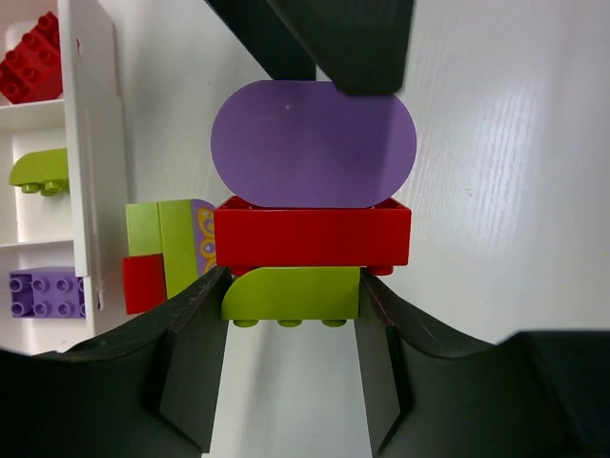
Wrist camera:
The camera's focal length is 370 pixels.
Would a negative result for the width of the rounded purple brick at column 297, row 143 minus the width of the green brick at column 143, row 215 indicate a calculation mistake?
yes
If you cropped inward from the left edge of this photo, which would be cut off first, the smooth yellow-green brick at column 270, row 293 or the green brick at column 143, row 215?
the green brick
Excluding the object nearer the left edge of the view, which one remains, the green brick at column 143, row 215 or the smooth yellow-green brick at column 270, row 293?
the smooth yellow-green brick
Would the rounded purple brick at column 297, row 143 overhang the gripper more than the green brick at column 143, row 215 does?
yes
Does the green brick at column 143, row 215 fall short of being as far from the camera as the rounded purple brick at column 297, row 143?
no
